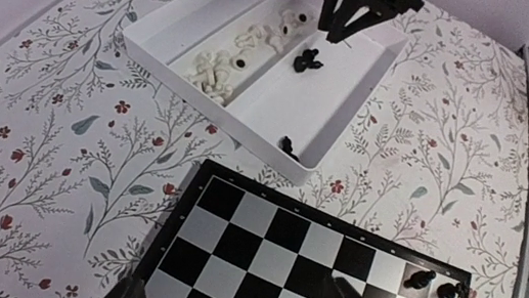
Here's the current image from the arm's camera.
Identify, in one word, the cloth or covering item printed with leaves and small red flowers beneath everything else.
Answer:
Tablecloth
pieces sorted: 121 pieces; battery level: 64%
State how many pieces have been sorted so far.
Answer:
121 pieces
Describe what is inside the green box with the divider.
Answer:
The box with the divider is white, not green, and it holds white and black game pieces.
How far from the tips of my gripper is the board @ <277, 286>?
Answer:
180 mm
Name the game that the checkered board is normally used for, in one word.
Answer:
Chess
